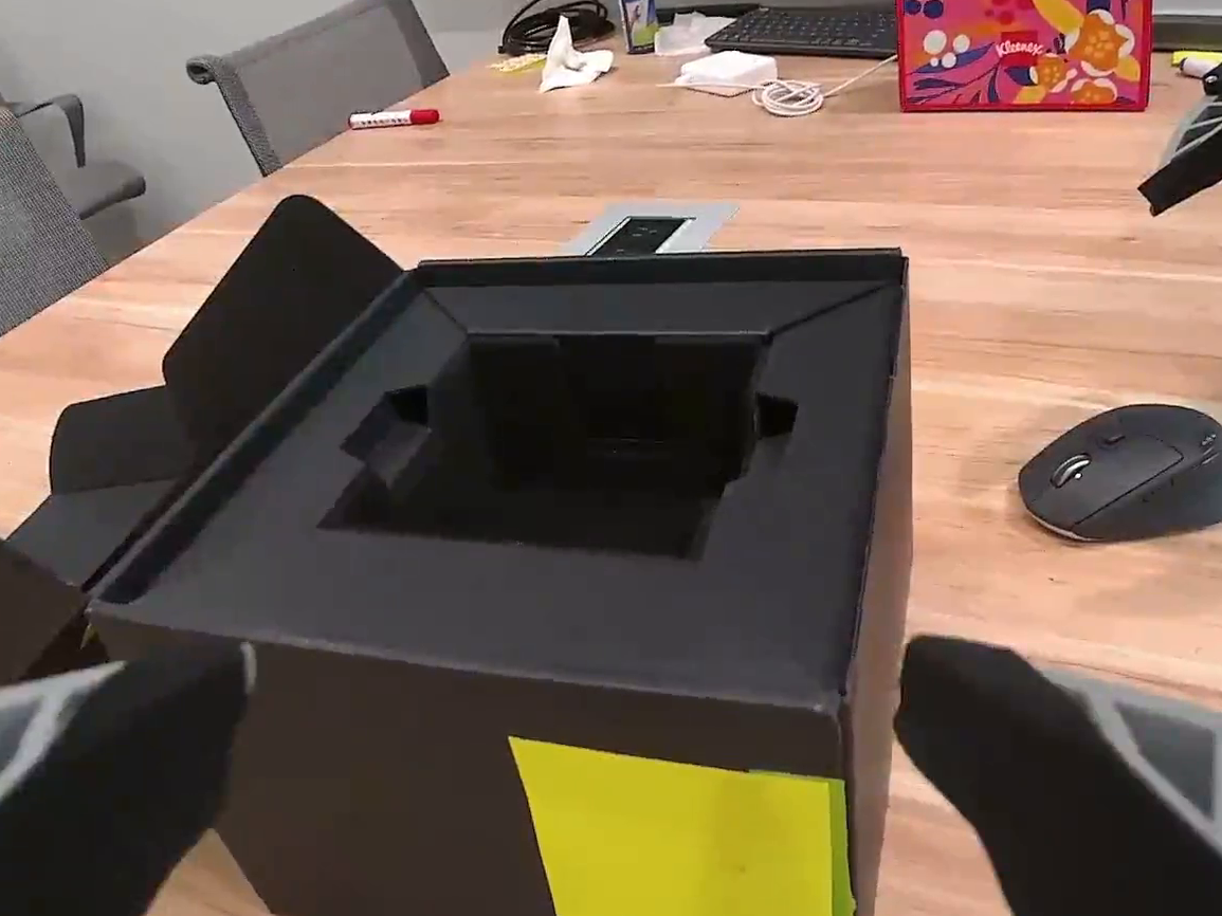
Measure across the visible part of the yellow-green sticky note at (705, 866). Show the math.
True span ≈ 8.0 cm
Edge pixels: (536, 844), (850, 885)
Span in the image = √((850 - 536)² + (885 - 844)²) = 317 px
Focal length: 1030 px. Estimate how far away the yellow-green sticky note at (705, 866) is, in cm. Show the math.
Distance from the camera = focal length × true span / span in the image = 1030 × 8.0 / 317 = 26.0 cm
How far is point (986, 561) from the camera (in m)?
0.448
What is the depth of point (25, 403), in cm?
77.7
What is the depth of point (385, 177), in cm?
110.8
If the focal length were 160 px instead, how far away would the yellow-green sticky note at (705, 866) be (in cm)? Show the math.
Distance from the camera = focal length × true span / span in the image = 160 × 8.0 / 317 = 4.0 cm
